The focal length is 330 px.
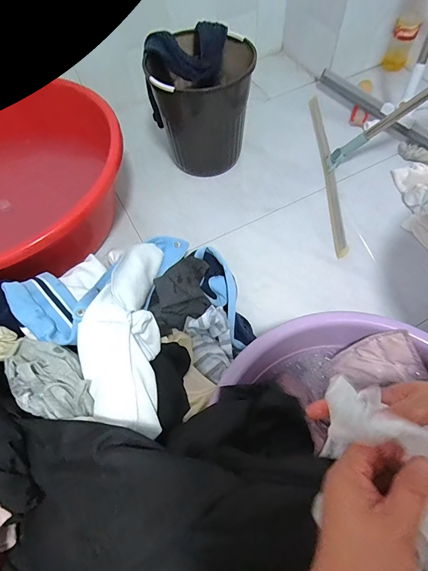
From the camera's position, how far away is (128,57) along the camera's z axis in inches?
38.04

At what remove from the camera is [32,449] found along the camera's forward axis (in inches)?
16.25

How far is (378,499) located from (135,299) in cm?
42.2

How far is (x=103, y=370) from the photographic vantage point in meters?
0.483

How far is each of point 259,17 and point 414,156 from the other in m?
0.650

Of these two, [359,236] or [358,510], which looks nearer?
[358,510]

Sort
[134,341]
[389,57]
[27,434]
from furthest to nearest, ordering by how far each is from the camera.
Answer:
[389,57], [134,341], [27,434]

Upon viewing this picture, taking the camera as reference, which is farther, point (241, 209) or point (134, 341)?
point (241, 209)

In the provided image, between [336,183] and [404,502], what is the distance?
77.4 cm

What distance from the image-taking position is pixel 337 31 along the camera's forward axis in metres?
0.990

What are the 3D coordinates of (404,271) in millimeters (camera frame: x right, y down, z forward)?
(423, -32, 736)

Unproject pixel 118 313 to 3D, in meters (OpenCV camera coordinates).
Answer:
(-0.149, 0.044, 0.516)

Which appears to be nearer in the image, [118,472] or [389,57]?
[118,472]

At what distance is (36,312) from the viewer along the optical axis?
545 mm

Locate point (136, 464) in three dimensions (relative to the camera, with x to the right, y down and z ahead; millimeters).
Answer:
(-81, 187, 347)

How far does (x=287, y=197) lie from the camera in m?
0.859

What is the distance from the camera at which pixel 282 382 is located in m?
0.509

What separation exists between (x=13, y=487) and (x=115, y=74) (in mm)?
1041

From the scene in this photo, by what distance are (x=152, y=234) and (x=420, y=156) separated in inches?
29.39

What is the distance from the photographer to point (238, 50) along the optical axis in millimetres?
787

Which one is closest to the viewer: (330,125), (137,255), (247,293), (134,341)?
(134,341)

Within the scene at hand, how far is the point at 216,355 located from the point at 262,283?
0.243 m

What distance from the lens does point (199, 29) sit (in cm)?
77.5
